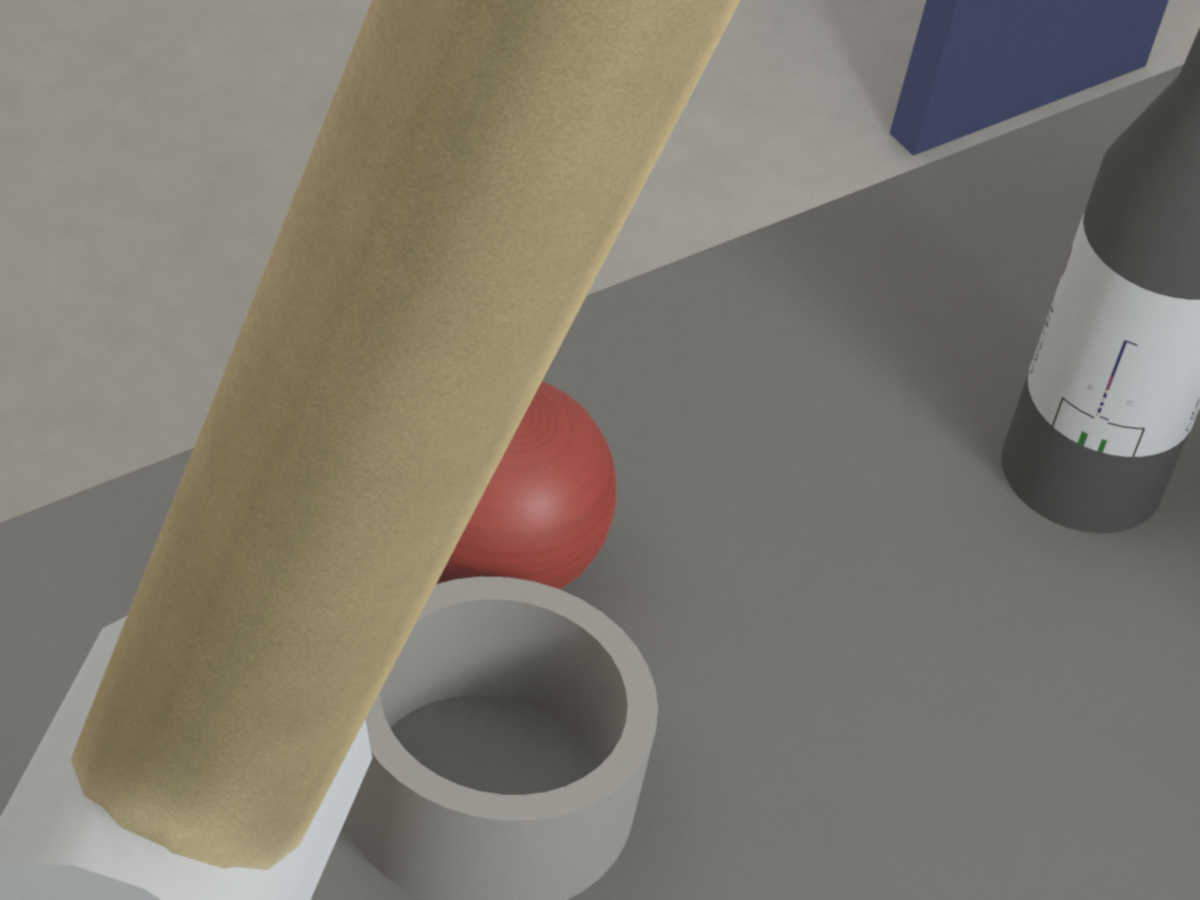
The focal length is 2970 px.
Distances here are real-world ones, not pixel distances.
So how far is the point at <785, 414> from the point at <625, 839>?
20.7 cm.
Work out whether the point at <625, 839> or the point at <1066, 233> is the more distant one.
The point at <1066, 233>.
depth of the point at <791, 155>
247.7 cm.
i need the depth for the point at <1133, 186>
95.8 cm.
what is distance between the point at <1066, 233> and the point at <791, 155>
132.1 cm.
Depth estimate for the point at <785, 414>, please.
107.3 cm.
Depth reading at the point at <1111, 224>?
96.9 cm.
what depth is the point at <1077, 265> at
99.4 cm.
